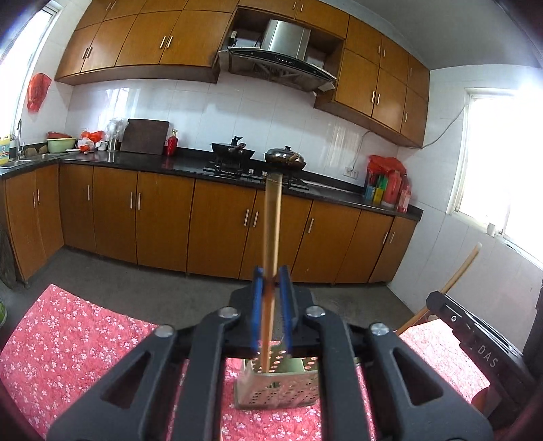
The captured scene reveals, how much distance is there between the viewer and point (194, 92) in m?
1.415

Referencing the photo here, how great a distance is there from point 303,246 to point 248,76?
4.784 feet

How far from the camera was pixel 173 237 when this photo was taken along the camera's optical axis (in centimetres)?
123.9

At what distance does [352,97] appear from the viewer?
132.5 centimetres

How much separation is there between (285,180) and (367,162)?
3.461 ft

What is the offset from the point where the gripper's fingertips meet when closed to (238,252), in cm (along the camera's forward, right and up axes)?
(123.8, -21.7, -17.0)

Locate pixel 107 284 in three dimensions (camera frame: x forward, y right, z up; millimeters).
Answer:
(1013, -1071, -409)

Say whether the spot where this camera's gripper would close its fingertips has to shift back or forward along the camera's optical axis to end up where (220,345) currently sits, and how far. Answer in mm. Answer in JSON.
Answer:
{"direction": "back", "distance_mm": 71}

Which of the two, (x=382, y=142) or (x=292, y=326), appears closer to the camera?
(x=292, y=326)

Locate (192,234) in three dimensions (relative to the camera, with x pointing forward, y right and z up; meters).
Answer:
(1.260, -0.498, -0.084)

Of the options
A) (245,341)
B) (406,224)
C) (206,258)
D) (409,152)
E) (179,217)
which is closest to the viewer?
(245,341)

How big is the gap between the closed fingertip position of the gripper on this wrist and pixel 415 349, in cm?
52.0

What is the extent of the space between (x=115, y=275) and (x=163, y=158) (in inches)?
35.63

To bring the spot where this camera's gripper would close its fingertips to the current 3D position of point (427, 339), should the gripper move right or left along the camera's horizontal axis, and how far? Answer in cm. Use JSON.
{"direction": "right", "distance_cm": 44.3}

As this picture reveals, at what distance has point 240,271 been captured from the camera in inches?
56.34

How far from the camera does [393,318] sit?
1.386m

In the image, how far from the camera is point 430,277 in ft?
4.557

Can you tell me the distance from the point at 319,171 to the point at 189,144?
1175 mm

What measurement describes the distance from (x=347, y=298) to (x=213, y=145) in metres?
1.572

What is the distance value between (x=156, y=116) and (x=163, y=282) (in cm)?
133.6

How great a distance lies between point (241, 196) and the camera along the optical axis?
4.065 ft

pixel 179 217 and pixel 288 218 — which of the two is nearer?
pixel 179 217

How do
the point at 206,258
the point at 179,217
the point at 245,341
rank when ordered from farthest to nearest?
the point at 206,258 > the point at 179,217 > the point at 245,341

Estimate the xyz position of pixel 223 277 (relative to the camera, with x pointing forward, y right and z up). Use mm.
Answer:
(1485, -353, -417)

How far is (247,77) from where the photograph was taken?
1451 millimetres

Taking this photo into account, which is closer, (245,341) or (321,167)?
(245,341)

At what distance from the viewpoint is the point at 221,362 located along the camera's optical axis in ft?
0.175
